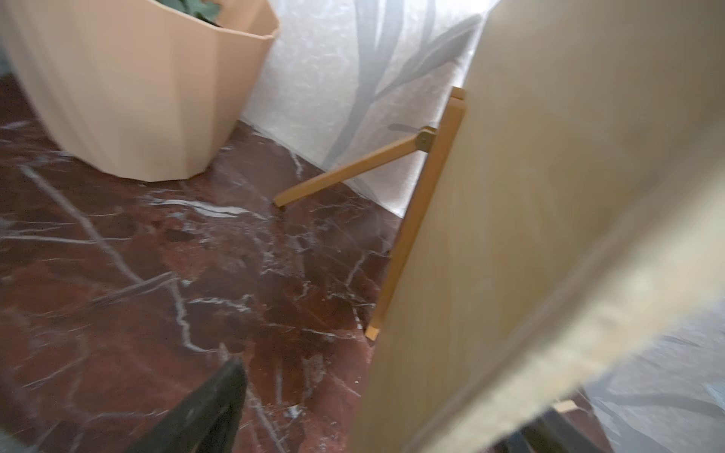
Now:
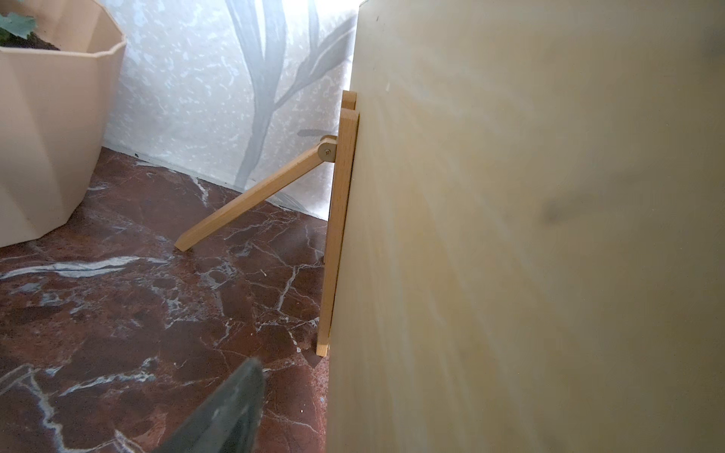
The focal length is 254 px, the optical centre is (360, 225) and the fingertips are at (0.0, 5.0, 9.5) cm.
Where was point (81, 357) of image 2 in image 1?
[204, 278]
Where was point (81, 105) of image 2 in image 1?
[243, 78]
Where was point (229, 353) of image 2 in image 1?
[304, 310]
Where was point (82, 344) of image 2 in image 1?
[206, 269]
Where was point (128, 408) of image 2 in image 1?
[230, 329]
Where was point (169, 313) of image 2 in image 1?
[264, 263]
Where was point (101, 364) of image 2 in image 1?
[216, 288]
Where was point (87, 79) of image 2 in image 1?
[253, 56]
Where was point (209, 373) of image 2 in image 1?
[288, 321]
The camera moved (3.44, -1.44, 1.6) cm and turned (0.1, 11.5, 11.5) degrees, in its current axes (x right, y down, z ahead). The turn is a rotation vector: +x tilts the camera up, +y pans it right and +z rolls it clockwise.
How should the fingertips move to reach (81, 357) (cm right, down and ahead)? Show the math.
In image 1: (204, 278)
Lens distortion: small
Corrected for the turn = (204, 278) rotated by (-0.1, -11.5, -11.5) degrees = (140, 327)
Shift in x = 140 - 81 = 59 px
Pixels from centre = 140 - 360 = -220 px
Depth = (focal length * move right - pixels from centre * move ahead) / shift = (254 * 3.44 - (-220) * 1.6) / 59 = (873.76 - (-352)) / 59 = 1225.76 / 59 = 20.8 cm
Right of the camera: about -22.9 cm
Down from the camera: about 10.1 cm
From the fingertips = (right, down, depth) - fingertips = (-22.9, 10.1, 20.8) - (0.0, 5.0, 9.5) = (-22.9, 5.1, 11.3) cm
Between the fingers? no
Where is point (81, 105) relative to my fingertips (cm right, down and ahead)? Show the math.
In image 1: (243, 78)
Lens distortion: small
Corrected for the turn = (243, 78) rotated by (-0.1, -11.5, -11.5) degrees = (142, 94)
Shift in x = 142 - 81 = 61 px
Pixels from centre = 142 - 360 = -218 px
Depth = (focal length * move right - pixels from centre * move ahead) / shift = (254 * 3.44 - (-218) * 1.6) / 61 = (873.76 - (-348.8)) / 61 = 1222.56 / 61 = 20.0 cm
Right of the camera: about -22.0 cm
Down from the camera: about -8.8 cm
From the fingertips = (right, down, depth) - fingertips = (-22.0, -8.8, 20.0) - (0.0, 5.0, 9.5) = (-22.0, -13.8, 10.5) cm
Between the fingers? no
